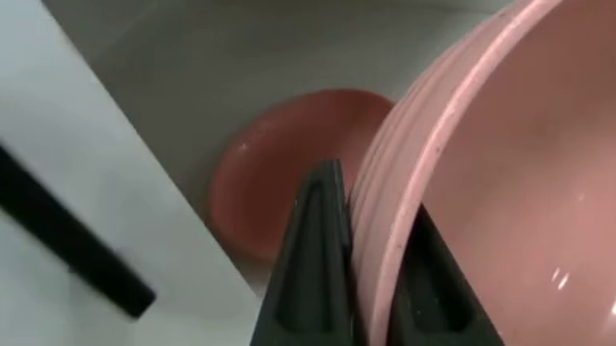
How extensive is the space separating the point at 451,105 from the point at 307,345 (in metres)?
0.044

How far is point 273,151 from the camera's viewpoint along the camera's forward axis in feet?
1.439

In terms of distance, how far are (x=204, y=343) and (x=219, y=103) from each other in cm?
35.8

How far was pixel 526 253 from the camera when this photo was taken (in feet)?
0.532

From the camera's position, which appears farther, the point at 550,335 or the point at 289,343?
the point at 550,335

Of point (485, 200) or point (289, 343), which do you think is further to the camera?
point (485, 200)

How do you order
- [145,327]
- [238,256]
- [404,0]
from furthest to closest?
[404,0], [238,256], [145,327]

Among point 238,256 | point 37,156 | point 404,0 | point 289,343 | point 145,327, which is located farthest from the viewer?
point 404,0

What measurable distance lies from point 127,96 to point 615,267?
558 mm

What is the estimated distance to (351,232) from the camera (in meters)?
0.097

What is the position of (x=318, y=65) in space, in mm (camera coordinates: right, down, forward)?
(11, -108, 542)

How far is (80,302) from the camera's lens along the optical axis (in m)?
0.171

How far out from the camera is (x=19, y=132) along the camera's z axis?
14.6 cm

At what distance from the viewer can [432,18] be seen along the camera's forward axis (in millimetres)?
536

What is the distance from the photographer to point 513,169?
0.155 meters

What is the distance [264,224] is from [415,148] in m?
0.312

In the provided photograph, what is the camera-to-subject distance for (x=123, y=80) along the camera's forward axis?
2.107 feet

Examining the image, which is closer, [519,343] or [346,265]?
[346,265]

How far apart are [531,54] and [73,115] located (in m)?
0.129

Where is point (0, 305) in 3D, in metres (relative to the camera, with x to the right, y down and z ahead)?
(-0.089, 0.039, 0.151)

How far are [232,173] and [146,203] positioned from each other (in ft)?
0.806

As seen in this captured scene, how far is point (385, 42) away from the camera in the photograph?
537 millimetres

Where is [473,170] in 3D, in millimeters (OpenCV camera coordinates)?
(48, -1, 149)
